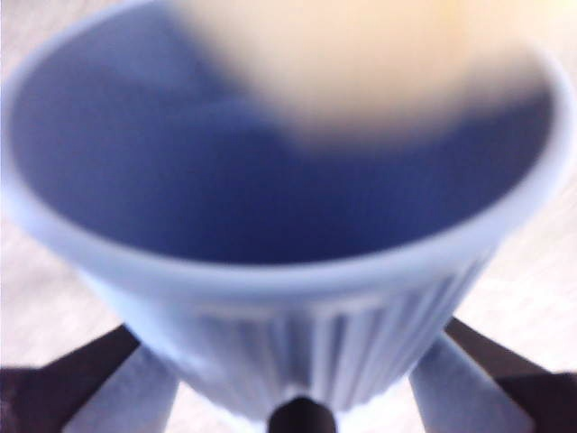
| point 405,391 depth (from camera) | 13.9 inches |
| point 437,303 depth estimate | 2.4 inches |
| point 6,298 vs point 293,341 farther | point 6,298 |
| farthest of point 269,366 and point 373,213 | point 373,213 |
